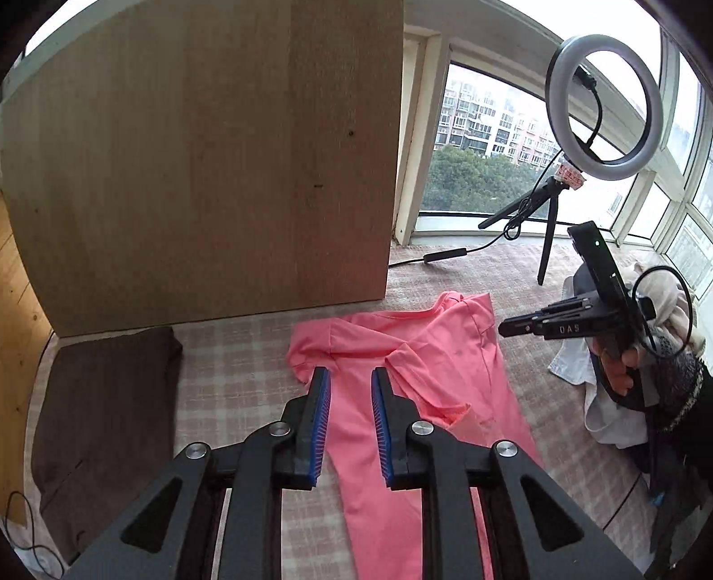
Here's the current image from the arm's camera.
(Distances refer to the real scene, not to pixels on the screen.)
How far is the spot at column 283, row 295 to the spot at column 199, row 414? roughly 0.177 m
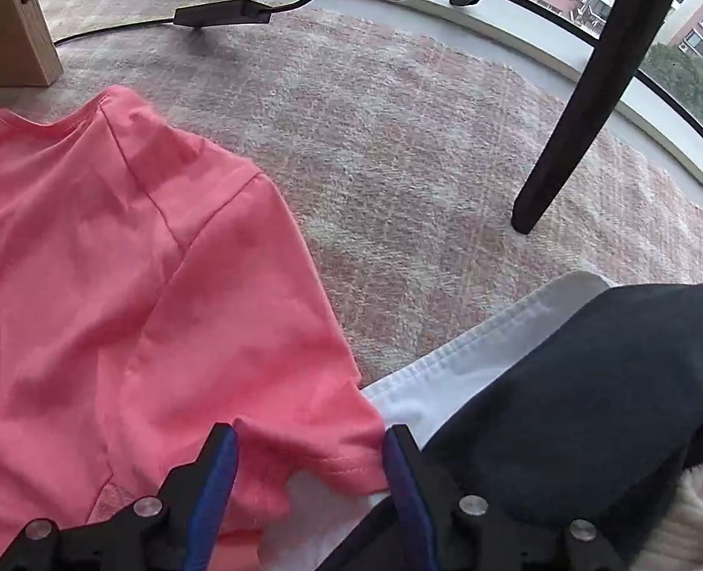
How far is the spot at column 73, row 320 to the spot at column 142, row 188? roughly 0.069 m
